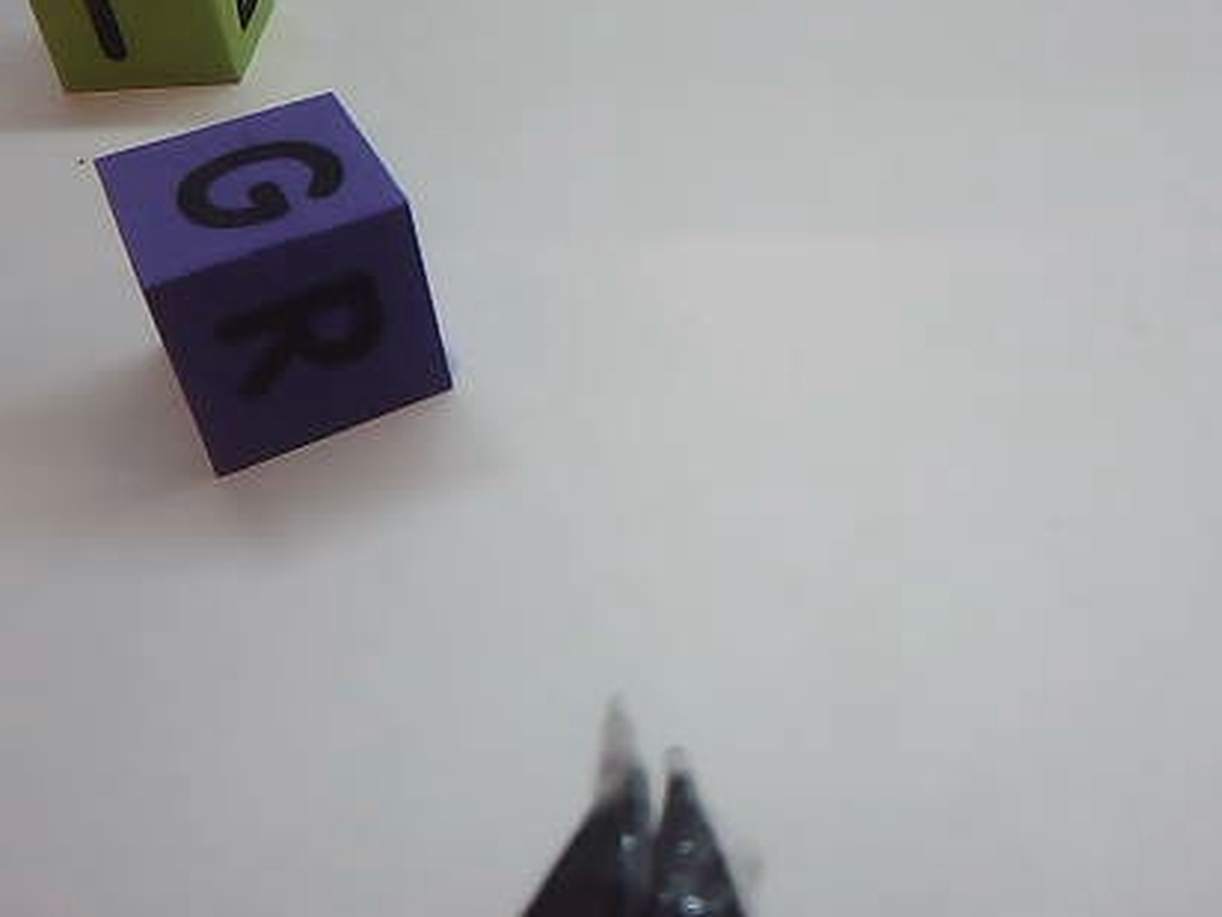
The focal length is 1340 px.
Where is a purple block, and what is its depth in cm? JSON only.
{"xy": [274, 280], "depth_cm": 25.5}
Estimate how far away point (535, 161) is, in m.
0.36
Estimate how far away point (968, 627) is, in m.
0.24
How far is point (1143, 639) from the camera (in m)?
0.24
